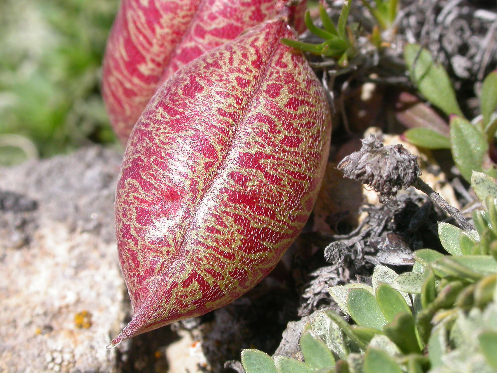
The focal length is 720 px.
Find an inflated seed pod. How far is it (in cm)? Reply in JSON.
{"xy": [219, 177], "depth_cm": 7.3}
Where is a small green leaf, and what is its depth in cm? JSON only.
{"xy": [431, 79], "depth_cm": 9.2}
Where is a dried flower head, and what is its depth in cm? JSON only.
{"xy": [382, 167], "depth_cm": 6.9}
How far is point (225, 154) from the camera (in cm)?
7.3
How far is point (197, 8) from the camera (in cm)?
8.8
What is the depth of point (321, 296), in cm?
8.0
